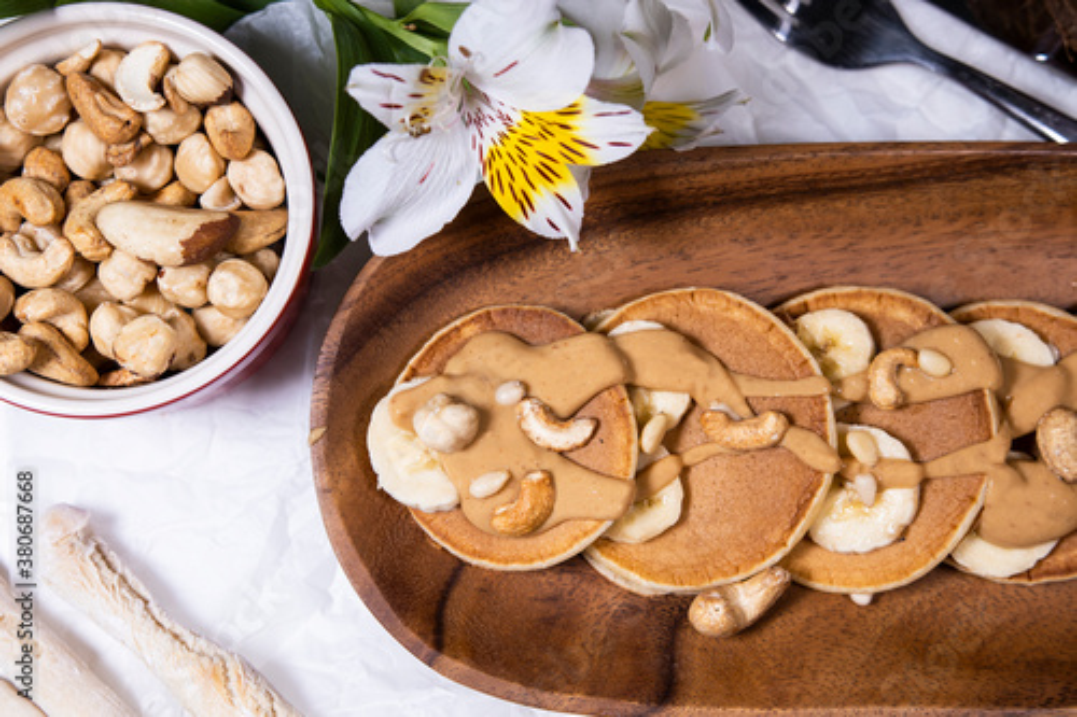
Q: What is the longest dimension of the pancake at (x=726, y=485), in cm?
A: 8.9 cm
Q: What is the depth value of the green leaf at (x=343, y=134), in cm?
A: 43.7 cm
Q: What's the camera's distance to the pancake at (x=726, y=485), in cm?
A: 45.1 cm
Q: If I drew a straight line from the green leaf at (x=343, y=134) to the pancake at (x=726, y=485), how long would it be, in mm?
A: 159 mm
